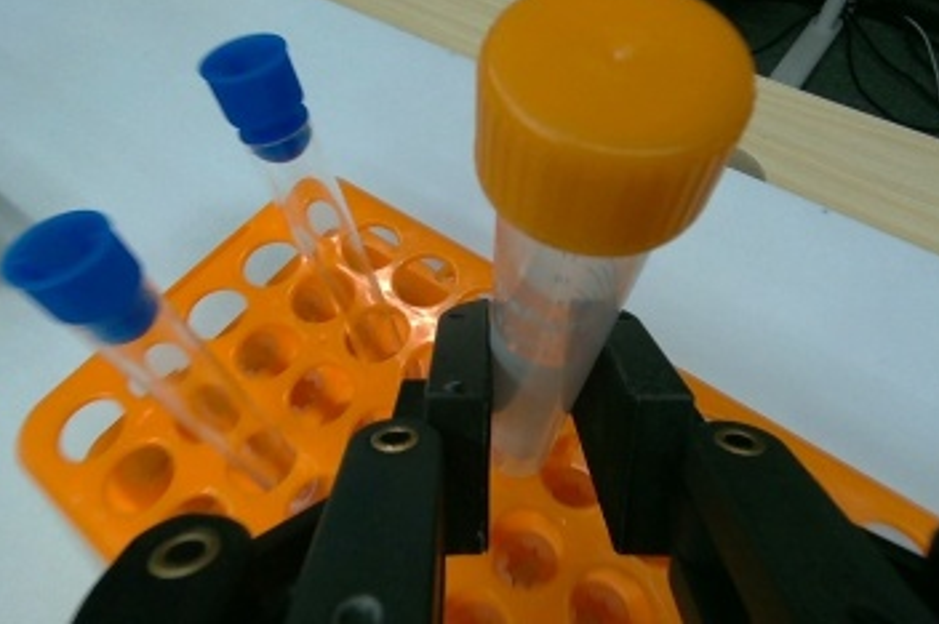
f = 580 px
[request] will need to grip the blue cap located at [68, 262], how wide is it
I need it in mm.
[reply] 15 millimetres, roughly.
[request] Is the blue cap located at [68, 262] farther from the camera than the orange cap located at [601, 108], or is it the other way around?
[reply] The blue cap, it's more distant.
[request] How far apart are the orange cap located at [601, 108] and the blue cap located at [68, 262] in real space, point to point, in mm?
[reply] Somewhere around 85 millimetres.
